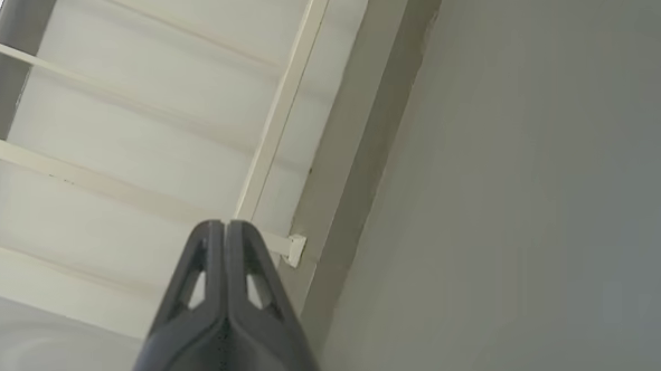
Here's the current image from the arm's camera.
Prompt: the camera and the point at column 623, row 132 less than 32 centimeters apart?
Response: No.

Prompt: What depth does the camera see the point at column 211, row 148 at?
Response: Approximately 1.127 meters.

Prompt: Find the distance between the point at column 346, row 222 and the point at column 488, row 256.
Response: Approximately 0.385 meters.

